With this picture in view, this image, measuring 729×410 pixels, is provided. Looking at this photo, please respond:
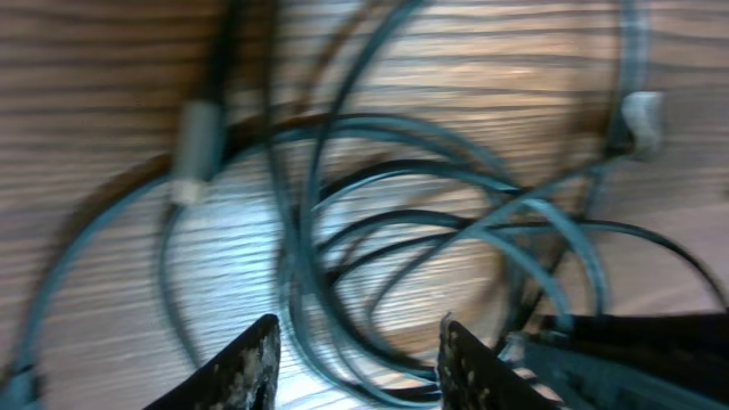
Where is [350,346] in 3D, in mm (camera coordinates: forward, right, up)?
(159, -7, -61)

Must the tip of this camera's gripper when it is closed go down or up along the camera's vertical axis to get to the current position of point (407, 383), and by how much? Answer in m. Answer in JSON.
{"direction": "down", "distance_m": 0.054}

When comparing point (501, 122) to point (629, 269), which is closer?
point (501, 122)

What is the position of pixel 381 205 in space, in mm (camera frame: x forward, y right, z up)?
(128, 5, 0)

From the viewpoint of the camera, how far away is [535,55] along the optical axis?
115 mm

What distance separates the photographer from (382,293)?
0.487 ft

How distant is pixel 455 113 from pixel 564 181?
59 mm

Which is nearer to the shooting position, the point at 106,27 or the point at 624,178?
the point at 106,27

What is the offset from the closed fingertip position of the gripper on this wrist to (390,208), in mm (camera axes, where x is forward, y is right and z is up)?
(34, 10, 33)

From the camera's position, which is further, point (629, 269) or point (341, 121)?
point (629, 269)

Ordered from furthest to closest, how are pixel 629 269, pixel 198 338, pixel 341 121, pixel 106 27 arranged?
pixel 629 269 > pixel 198 338 > pixel 341 121 > pixel 106 27

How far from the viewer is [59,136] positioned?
0.094 m

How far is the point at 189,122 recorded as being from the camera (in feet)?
0.304

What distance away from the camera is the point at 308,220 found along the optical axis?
0.124 meters

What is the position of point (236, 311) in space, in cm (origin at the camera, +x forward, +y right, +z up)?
(13.5, -4.7, -3.9)

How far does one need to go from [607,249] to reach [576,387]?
0.229 feet

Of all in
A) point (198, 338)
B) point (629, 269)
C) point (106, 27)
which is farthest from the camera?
point (629, 269)

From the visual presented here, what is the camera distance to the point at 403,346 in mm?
168

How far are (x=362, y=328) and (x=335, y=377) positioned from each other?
30mm

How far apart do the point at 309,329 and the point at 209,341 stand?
0.123ft

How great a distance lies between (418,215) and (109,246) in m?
0.100

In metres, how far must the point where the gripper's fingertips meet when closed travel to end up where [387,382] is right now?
0.098

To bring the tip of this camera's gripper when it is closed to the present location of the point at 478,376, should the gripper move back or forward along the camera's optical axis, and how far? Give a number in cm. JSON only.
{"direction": "back", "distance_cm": 2.9}

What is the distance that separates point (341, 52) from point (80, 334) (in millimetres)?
125

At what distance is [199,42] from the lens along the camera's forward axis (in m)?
0.092

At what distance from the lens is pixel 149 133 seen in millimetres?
99

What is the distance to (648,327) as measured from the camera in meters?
0.124
